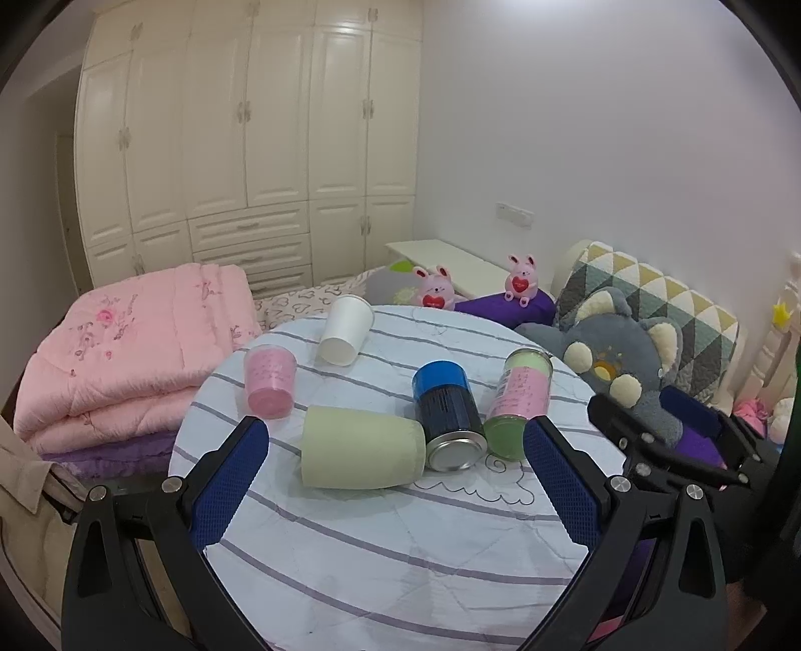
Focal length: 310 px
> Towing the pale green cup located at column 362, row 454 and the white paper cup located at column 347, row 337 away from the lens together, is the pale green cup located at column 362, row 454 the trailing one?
yes
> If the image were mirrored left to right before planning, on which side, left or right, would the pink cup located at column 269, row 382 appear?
right
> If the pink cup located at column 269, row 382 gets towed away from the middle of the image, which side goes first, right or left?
left
